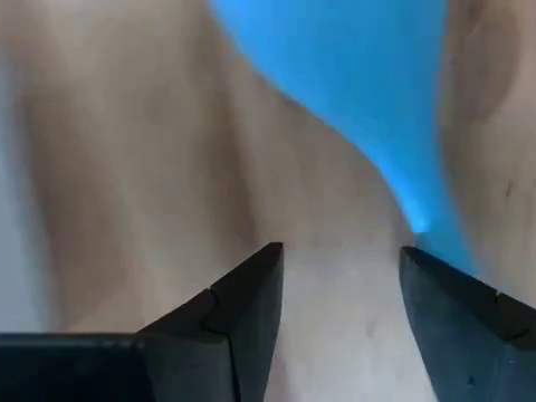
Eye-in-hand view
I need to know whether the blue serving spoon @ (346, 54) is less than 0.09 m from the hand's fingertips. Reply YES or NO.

YES.

